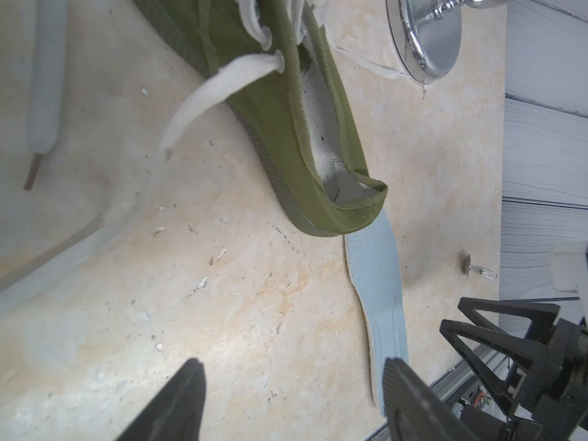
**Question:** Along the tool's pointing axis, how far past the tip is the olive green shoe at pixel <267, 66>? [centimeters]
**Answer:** Approx. 7.4 cm.

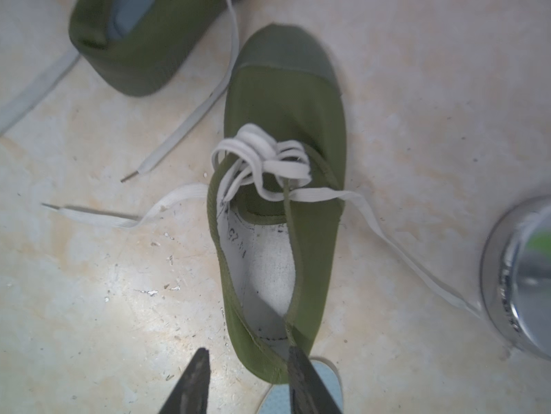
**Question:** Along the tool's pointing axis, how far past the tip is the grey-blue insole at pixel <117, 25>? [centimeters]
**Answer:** Approx. 14.6 cm.

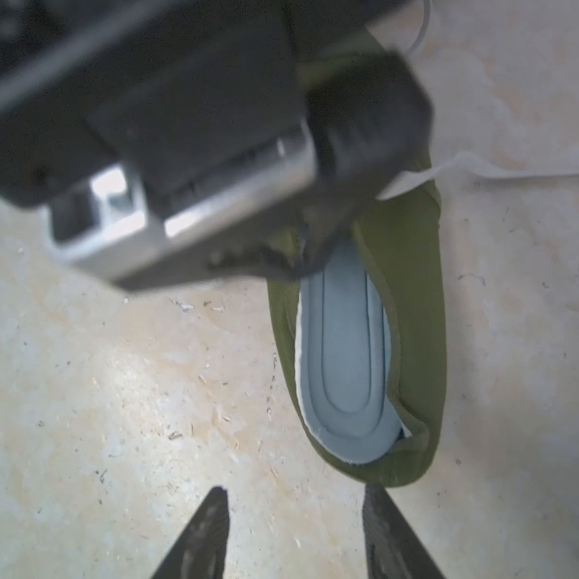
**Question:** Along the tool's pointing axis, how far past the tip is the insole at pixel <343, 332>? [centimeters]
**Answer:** Approx. 8.2 cm.

